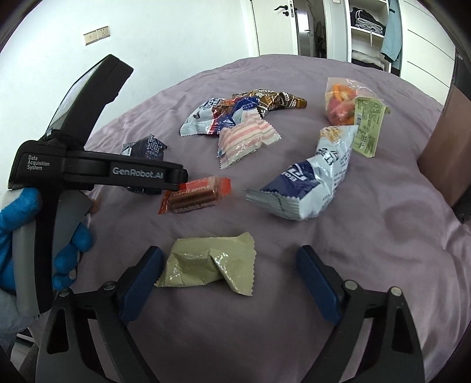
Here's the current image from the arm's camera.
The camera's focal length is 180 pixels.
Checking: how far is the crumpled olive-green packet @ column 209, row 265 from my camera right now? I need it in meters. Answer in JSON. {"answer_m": 0.093}
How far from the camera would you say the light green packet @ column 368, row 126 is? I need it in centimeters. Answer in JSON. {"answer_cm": 13.7}
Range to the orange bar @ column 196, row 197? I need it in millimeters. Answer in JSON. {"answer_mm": 140}
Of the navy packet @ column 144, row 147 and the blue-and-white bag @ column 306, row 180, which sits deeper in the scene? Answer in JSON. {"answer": "navy packet"}
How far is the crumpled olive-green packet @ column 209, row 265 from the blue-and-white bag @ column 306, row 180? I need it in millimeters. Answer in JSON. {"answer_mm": 79}
